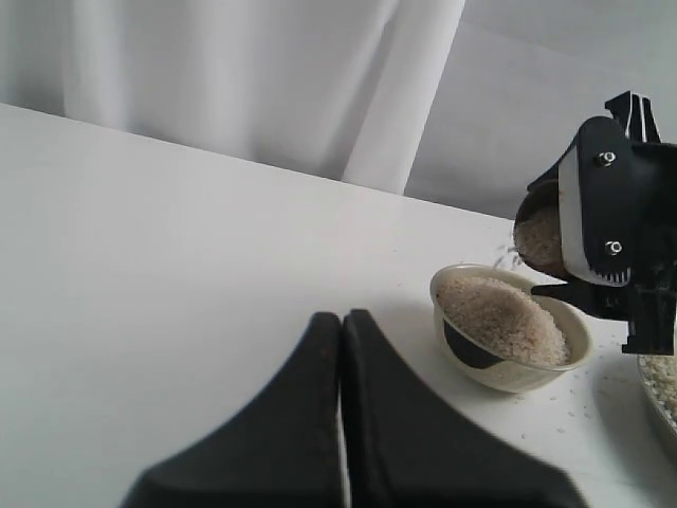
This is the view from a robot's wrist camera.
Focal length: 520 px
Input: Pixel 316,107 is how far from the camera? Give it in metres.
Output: 0.677 m
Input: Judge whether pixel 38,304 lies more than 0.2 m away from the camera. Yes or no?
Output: yes
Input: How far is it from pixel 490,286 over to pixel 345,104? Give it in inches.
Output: 13.1 in
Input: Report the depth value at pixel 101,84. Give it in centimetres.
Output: 65.9 cm
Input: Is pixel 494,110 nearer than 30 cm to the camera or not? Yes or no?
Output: no
